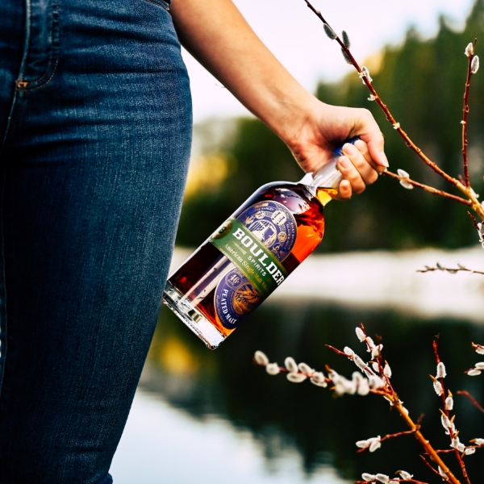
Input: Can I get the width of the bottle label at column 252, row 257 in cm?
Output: Somewhere near 8.4 centimetres.
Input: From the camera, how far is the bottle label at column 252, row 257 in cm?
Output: About 93.0 centimetres.
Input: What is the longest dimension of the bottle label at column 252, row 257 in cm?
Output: 13.7 centimetres.
